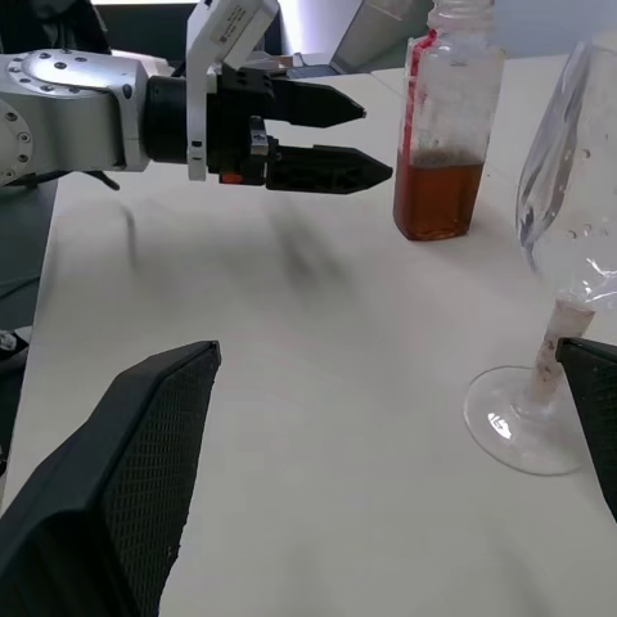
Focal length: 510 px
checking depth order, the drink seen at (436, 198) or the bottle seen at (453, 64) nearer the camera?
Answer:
The bottle
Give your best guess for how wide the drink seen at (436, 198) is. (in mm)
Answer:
Roughly 57 millimetres
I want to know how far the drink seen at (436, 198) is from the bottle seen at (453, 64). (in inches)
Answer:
Roughly 3.5 inches
